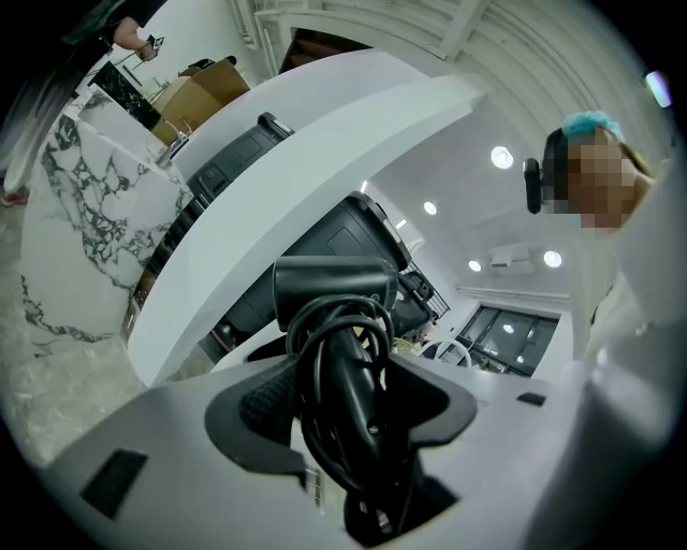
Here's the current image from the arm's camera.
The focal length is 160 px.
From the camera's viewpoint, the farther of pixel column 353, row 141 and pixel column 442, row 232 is pixel column 442, row 232.
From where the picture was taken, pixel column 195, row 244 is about 391 mm away.
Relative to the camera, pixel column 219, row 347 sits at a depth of 653 mm.
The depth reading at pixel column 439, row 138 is 2958 mm.
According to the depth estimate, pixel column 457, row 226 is 4524 mm from the camera.
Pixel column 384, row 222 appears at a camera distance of 716 mm.
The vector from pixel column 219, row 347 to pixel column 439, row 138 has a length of 5364 mm.
